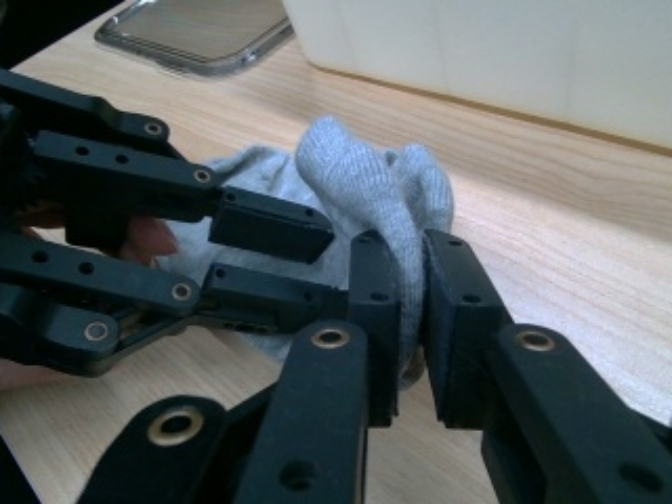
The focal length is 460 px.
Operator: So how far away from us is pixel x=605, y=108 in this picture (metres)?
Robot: 0.163 metres
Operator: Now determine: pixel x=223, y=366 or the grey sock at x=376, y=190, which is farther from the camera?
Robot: Pixel x=223, y=366
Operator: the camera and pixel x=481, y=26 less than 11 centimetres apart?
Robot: No
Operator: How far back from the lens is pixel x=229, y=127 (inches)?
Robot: 10.2 inches
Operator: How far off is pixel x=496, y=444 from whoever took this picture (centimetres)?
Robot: 7.0 centimetres
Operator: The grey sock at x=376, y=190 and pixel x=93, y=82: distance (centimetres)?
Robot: 32.4 centimetres
